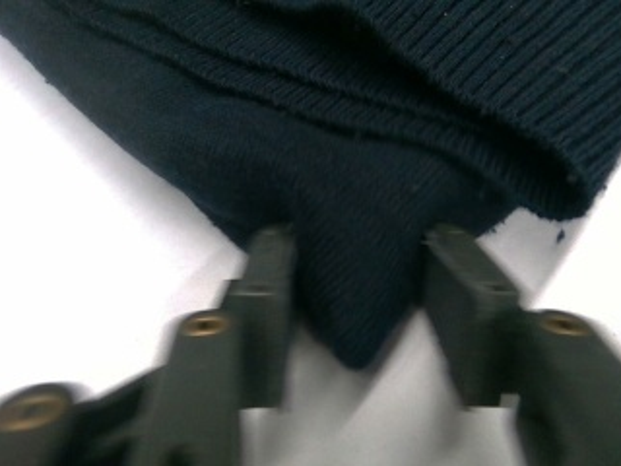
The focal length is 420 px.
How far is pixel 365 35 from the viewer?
0.292 ft

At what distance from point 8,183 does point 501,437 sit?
15.2cm

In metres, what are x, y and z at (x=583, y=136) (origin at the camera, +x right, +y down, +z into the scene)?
(0.051, -0.018, 0.077)

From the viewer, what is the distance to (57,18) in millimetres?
103

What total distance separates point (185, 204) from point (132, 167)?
0.023 meters

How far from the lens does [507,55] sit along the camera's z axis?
0.082 metres

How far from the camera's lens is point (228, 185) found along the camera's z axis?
0.091 m

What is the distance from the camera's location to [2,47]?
16.0 cm

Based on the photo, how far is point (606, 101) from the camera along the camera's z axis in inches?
3.30

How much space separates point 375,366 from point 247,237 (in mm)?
43

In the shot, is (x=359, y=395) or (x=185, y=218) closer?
(x=359, y=395)

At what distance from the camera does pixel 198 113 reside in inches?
3.66

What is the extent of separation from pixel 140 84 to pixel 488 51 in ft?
0.248

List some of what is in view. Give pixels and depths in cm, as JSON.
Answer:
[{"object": "garment", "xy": [361, 154], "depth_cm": 8.8}]

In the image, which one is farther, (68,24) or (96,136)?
(96,136)

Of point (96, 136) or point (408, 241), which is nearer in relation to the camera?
point (408, 241)

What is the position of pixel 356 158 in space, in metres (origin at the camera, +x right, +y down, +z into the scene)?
(0.010, -0.016, 0.088)

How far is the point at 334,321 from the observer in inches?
3.24
